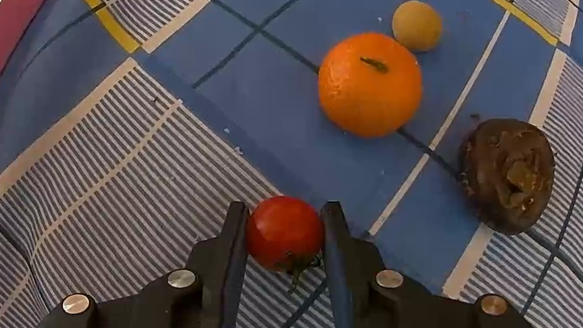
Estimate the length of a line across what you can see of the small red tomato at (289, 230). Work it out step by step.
Real size ≈ 2.6 cm
Edge pixels: (261, 266), (310, 204)
Size in the image = √((310 - 261)² + (266 - 204)²) = 79 px
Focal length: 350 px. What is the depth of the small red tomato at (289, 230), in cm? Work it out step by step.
Distance from the camera = focal length · real size / size in the image = 350 · 2.6 / 79 = 11.5 cm
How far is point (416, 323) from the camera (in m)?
0.061
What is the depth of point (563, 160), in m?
0.129
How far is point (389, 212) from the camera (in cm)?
12.7
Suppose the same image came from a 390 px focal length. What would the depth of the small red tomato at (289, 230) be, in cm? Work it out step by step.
Distance from the camera = focal length · real size / size in the image = 390 · 2.6 / 79 = 12.8 cm
